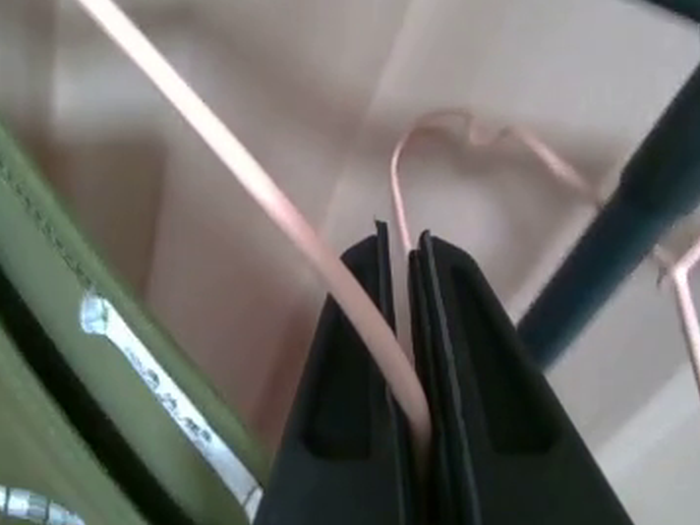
**Is the spot at (376,199) nearer to the point the photo was taken from than the spot at (693,193)?**
Nope

**I want to know how far the spot at (604,274) is from the camera. I need it in millimetres.**
Looking through the camera, the spot at (604,274) is about 197mm away.

**Tell me how far it is between the spot at (376,199) and the spot at (693,193). I need it in millimetres.**
Measured point to point, the spot at (376,199) and the spot at (693,193) are 258mm apart.

**distance from camera to the spot at (366,18)? I need it in millimetres.**
The camera depth at the spot at (366,18) is 339mm.

**How far off is the spot at (632,101) from whoever took this picture? I need it in millimetres.**
From the viewpoint of this photo, the spot at (632,101) is 357mm away.

**Distance of the spot at (443,168) from camera < 200mm?**
Nope

